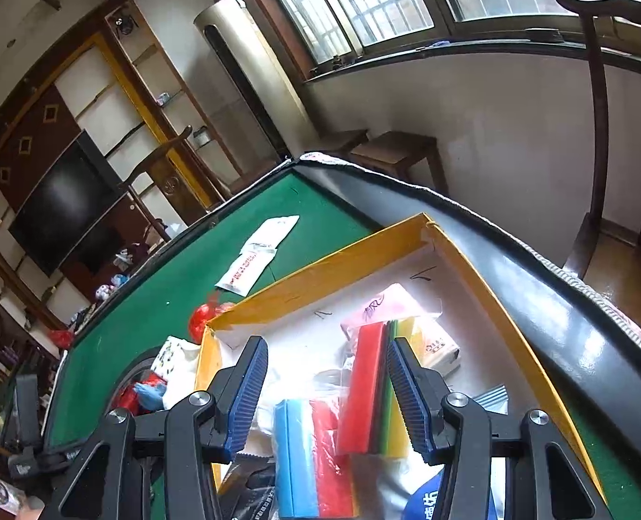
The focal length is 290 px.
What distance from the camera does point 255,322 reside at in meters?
0.29

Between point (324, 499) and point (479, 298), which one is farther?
point (479, 298)

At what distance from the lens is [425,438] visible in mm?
67

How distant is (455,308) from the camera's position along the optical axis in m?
0.20

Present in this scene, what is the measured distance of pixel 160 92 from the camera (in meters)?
1.87

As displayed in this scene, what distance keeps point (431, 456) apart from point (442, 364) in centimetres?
10.7

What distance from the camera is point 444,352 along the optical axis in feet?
0.52

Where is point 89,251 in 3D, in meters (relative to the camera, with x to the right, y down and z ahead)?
(-2.152, -0.108, 2.090)

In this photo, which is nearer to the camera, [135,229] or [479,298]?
[479,298]

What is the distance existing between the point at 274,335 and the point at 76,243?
274.9cm

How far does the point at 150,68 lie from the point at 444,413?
2.79 meters

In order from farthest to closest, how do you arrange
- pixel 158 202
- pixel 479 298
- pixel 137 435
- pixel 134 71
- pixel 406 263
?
1. pixel 158 202
2. pixel 134 71
3. pixel 406 263
4. pixel 479 298
5. pixel 137 435

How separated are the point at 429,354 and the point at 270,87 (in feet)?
6.99

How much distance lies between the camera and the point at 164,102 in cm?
190.1

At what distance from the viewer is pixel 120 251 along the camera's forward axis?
2.25m

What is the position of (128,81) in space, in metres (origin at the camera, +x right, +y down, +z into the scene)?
(-1.608, -1.525, 1.702)

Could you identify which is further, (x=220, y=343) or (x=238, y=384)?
(x=220, y=343)

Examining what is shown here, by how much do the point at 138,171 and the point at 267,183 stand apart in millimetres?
1021

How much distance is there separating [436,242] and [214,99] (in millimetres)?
2436

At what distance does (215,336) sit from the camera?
28.3 centimetres

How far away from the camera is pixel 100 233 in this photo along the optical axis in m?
2.09

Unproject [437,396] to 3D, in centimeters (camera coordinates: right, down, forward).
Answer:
(3.7, 4.2, 7.9)

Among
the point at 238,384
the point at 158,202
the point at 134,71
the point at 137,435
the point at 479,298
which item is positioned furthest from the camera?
the point at 158,202
